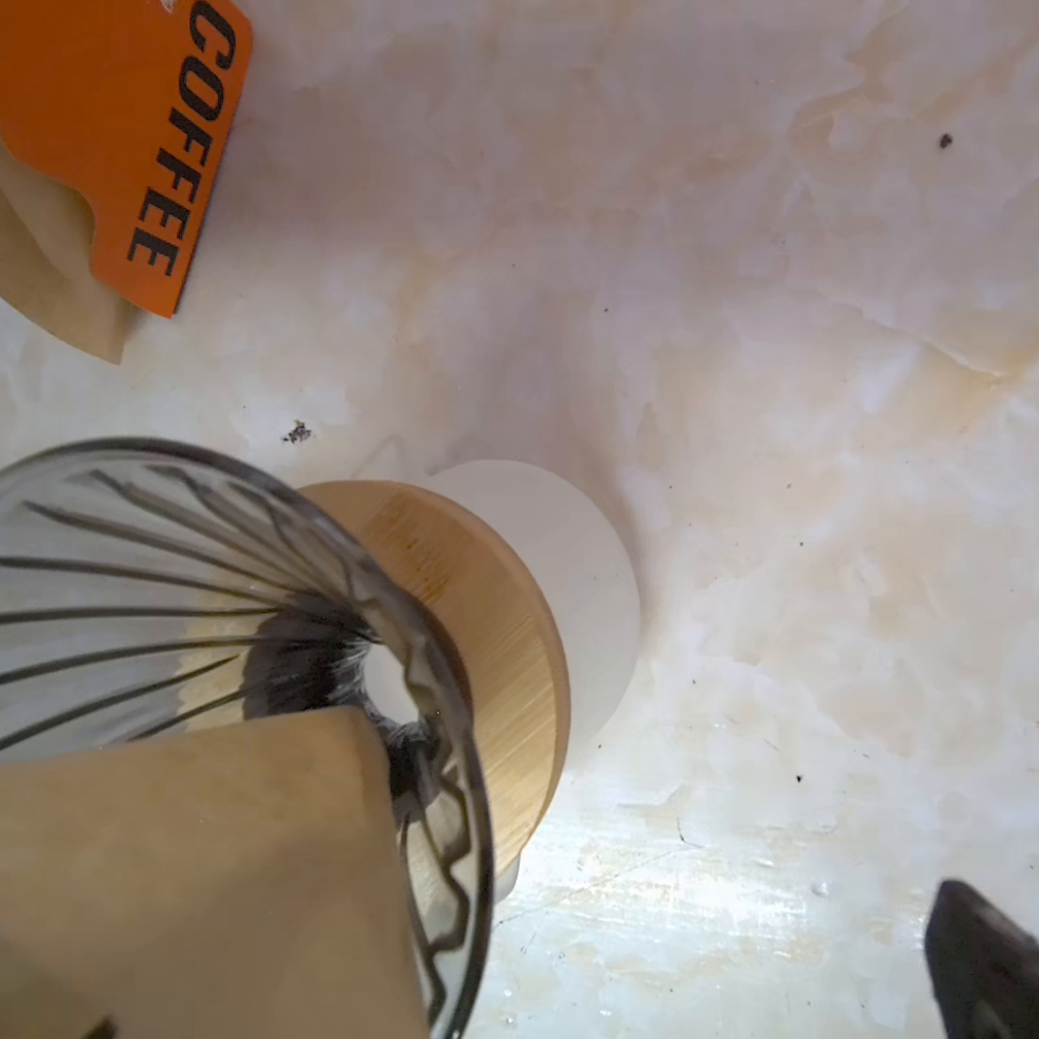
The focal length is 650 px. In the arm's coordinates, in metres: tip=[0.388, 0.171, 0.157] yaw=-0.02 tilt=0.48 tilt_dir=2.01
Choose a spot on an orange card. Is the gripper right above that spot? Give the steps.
Orange card: pixel (110, 82)
Going straight down, the gripper lands at: (690, 683)
Gap right in the image ≈ -0.176 m
Gap up in the image ≈ 0.186 m
Image right, in the arm's axes = (cos(yaw), sin(yaw)) = (cos(-0.02), sin(-0.02)) = (1.000, -0.020)
Image up, in the arm's axes = (-sin(yaw), cos(yaw)) = (0.020, 1.000)
Move = gap right * image right + gap up * image up = -0.176 * (1.000, -0.020) + 0.186 * (0.020, 1.000) = (-0.172, 0.190) m
Goal = tip + move = (0.388, 0.171) + (-0.172, 0.190) = (0.216, 0.361) m
Distance to move = sqrt((-0.172)^2 + 0.190^2) = 0.256 m
Lined up (within 0.02 m)? 0.256 >= 0.02, so no
